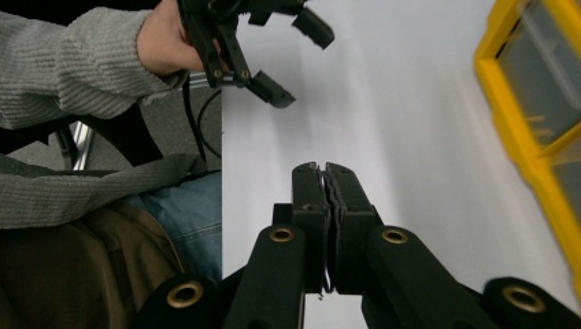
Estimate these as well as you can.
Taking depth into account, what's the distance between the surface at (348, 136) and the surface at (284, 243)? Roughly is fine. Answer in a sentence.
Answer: The segment joining the surface at (348, 136) and the surface at (284, 243) has a length of 285 mm.
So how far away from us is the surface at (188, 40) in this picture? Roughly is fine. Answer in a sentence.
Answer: Relative to the camera, the surface at (188, 40) sits at a depth of 277 mm.
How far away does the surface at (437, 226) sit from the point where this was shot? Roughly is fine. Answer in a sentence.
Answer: Along the camera's viewing axis, the surface at (437, 226) is 280 mm out.
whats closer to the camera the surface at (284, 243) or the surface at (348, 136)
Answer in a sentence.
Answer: Of the surface at (284, 243) and the surface at (348, 136), the shallower in depth is the surface at (284, 243).
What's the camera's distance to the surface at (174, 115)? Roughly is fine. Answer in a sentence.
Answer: The surface at (174, 115) sits 1226 mm from the camera.
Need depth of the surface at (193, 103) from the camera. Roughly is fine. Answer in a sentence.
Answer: The distance between the lens and the surface at (193, 103) is 1249 mm.
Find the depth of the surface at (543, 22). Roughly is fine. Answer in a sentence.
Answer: The z-distance from the camera to the surface at (543, 22) is 239 mm.
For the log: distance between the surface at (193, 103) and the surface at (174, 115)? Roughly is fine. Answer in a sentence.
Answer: The segment joining the surface at (193, 103) and the surface at (174, 115) has a length of 94 mm.
